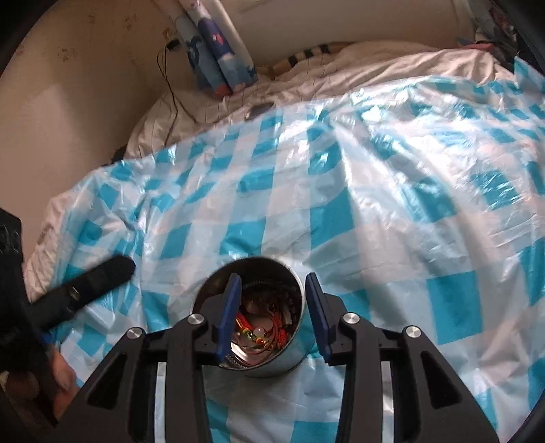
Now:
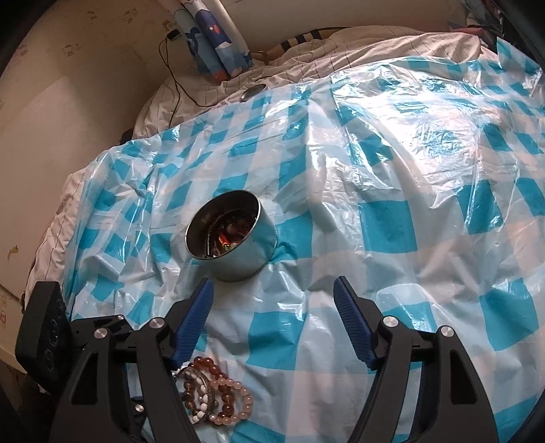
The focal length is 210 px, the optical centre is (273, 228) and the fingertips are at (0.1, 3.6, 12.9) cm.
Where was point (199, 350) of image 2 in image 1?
out of view
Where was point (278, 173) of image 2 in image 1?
[308, 224]
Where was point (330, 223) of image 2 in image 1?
[396, 311]
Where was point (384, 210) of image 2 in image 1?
[454, 287]
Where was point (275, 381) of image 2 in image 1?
out of view
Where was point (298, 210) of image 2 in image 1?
[347, 285]
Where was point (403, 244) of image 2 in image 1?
[470, 326]
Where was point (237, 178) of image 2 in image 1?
[252, 226]
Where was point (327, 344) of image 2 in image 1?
out of view
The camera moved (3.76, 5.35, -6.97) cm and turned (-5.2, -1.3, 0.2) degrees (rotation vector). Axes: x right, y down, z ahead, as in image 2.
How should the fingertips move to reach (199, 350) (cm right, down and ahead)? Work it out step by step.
Same point in image 1: out of view, so can't triangulate
Depth: about 18.8 cm
Right of the camera: about -8.0 cm
Down from the camera: about 13.2 cm
From the fingertips = (right, down, depth) - fingertips = (-8.0, 13.2, 18.8) - (0.1, 3.6, 12.9) = (-8.1, 9.6, 5.9) cm
Between the fingers? no
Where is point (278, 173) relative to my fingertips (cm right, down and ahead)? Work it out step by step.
Same point in image 1: (308, 224)
Lens distortion: small
With the camera's turn undone = (308, 224) rotated by (5.2, 1.3, -0.2) degrees = (313, 205)
Parallax in x = 313 - 278 = 35 px
Pixels from centre = 313 - 273 = 40 px
Depth = (focal length * move right - pixels from centre * move ahead) / parallax = (210 * 3.76 - 40 * (-6.97)) / 35 = (789.6 - (-278.8)) / 35 = 1068.4 / 35 = 30.5 cm
Right of the camera: about 0.7 cm
Down from the camera: about -8.2 cm
From the fingertips = (right, down, depth) - fingertips = (0.7, -8.2, 30.5) - (0.1, 3.6, 12.9) = (0.6, -11.8, 17.6) cm
Between the fingers? no
